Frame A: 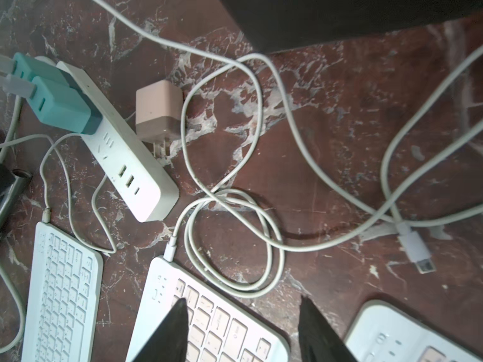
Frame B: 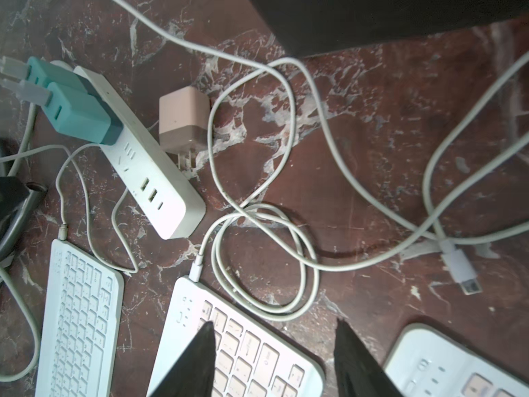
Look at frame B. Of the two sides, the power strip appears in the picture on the left.
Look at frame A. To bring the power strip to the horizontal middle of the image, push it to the right.
